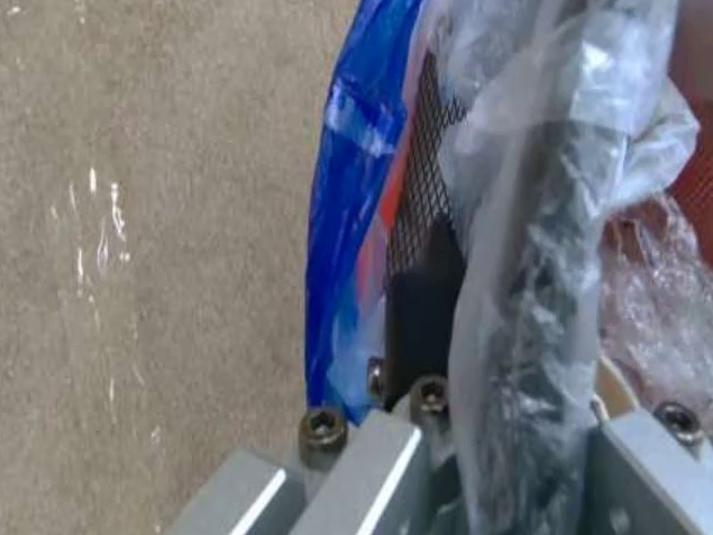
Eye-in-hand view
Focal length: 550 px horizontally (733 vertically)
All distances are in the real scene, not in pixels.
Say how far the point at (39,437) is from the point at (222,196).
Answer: Approximately 156 millimeters.
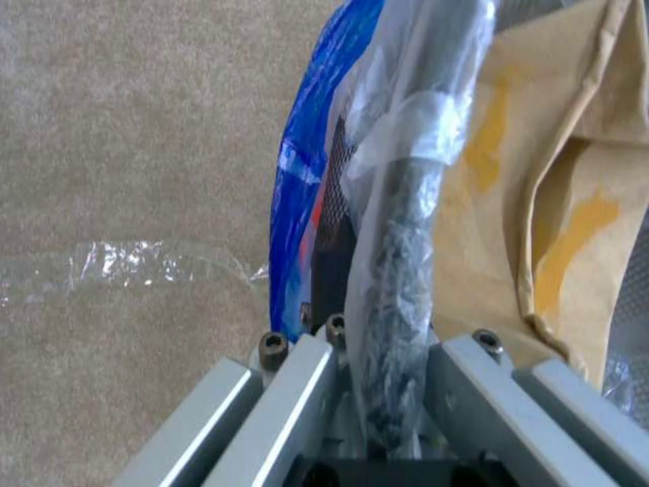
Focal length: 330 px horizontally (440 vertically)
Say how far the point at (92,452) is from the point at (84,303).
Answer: Approximately 130 millimeters.
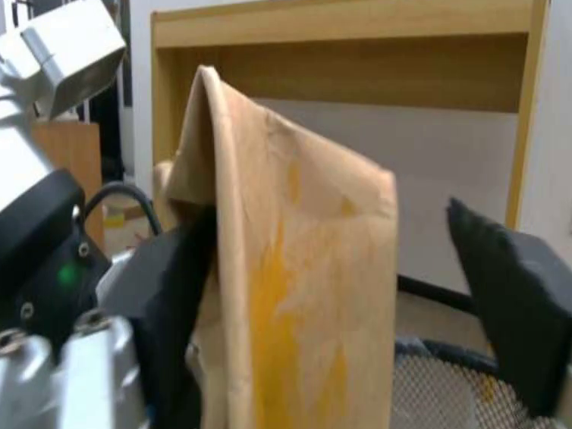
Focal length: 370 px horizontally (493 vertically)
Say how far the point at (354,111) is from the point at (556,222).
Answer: Approximately 764 millimeters.
